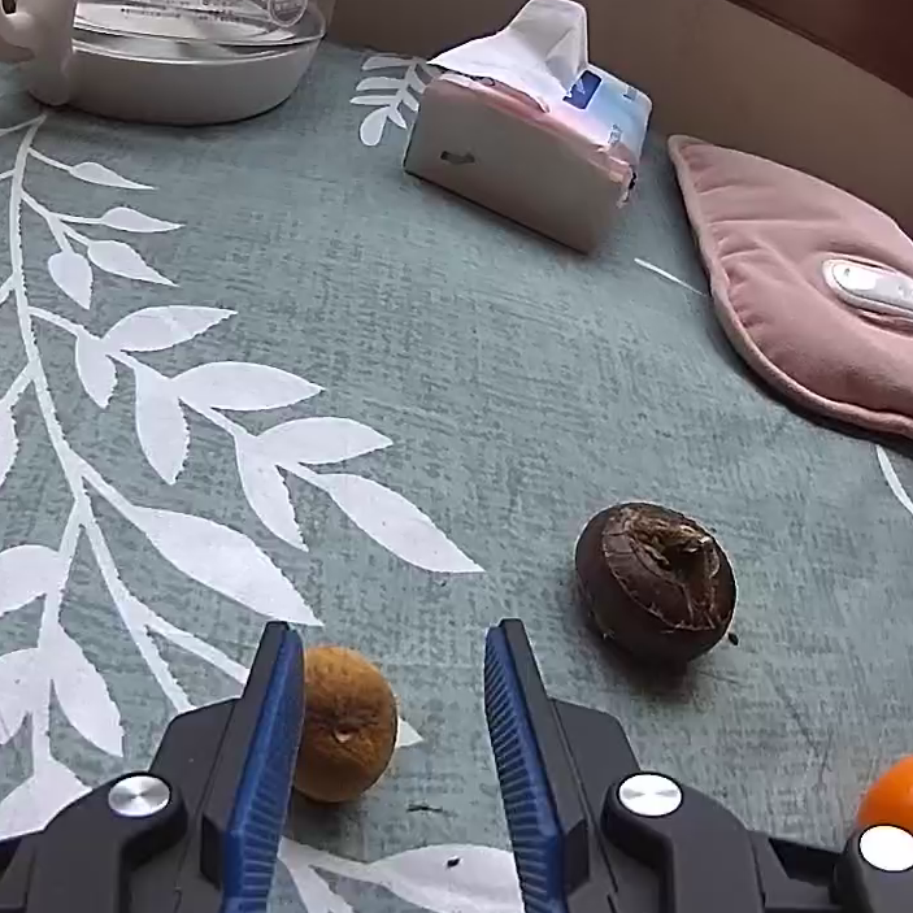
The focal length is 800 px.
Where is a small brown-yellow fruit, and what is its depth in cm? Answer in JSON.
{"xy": [347, 724], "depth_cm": 12.9}
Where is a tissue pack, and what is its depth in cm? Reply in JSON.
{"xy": [533, 130], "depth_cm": 30.3}
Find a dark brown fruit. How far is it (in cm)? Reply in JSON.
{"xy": [656, 572], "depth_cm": 17.5}
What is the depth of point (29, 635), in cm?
14.1
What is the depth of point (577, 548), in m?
0.190
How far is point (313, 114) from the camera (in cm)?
35.8
